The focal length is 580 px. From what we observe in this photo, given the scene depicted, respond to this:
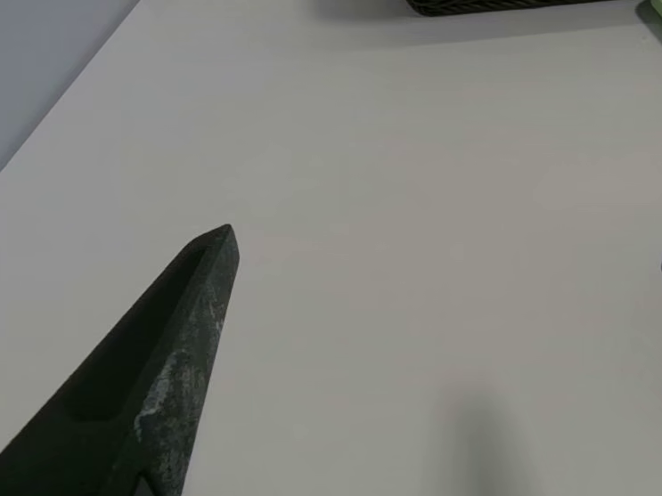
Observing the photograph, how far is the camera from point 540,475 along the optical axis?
0.549 ft

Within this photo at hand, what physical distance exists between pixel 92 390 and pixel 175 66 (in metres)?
0.404

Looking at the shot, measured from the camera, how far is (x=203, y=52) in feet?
1.496

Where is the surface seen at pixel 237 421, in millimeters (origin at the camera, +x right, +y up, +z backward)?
(-32, -61, -204)

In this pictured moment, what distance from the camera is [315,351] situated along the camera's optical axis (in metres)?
0.221

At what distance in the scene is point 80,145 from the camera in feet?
1.237

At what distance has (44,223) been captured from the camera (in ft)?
1.048

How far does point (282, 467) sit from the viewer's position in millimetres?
188

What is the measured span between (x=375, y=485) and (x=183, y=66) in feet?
1.181

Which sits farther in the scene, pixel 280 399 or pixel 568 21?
pixel 568 21

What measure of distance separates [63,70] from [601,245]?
0.402 meters

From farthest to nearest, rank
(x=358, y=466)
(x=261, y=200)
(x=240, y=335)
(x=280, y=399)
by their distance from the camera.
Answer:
(x=261, y=200)
(x=240, y=335)
(x=280, y=399)
(x=358, y=466)

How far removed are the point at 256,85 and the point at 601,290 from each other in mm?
273

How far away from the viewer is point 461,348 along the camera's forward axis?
0.208 m

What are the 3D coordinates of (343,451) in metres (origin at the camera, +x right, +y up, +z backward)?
(0.004, -0.067, -0.188)

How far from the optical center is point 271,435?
0.197m

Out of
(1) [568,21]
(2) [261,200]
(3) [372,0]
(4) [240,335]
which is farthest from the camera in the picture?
(3) [372,0]

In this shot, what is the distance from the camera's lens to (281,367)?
0.717 feet

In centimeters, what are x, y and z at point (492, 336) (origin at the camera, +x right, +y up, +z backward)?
(6.1, -3.3, -20.9)

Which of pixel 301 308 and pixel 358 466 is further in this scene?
pixel 301 308

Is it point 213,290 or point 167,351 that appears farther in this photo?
point 213,290

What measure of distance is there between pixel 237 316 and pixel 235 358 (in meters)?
0.022

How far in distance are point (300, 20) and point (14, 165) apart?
9.34 inches
